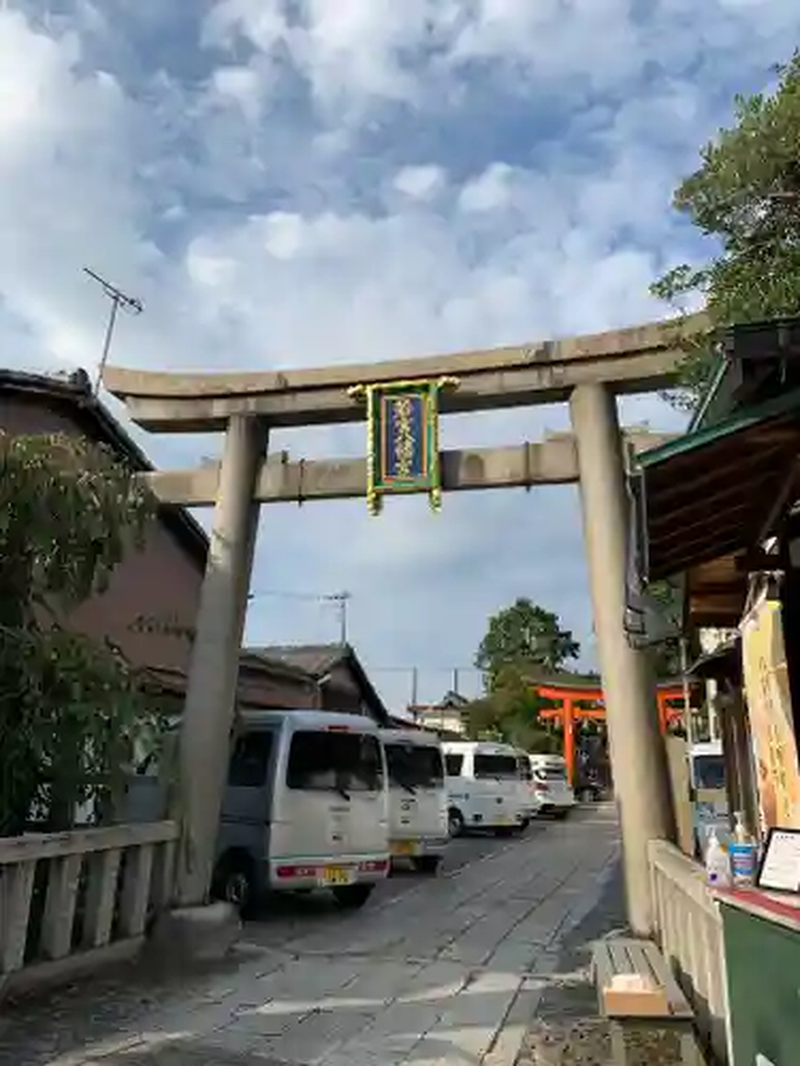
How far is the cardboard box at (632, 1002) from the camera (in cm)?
424.6
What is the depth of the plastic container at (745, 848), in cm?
336.9
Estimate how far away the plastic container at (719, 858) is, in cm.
335.7
